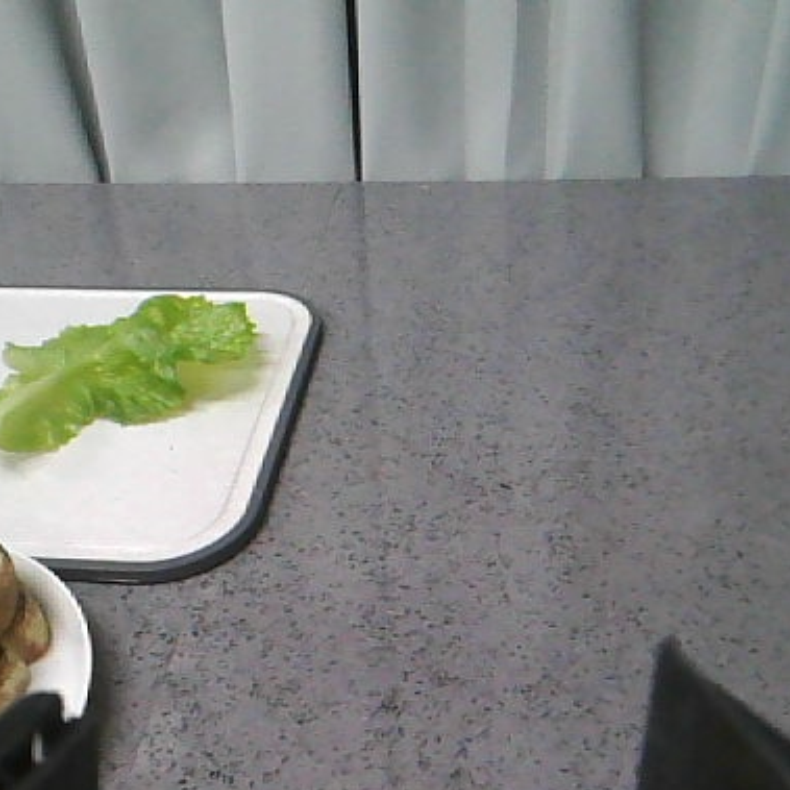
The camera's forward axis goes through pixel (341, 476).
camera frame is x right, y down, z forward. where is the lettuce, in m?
(-0.114, -0.053, 0.515)
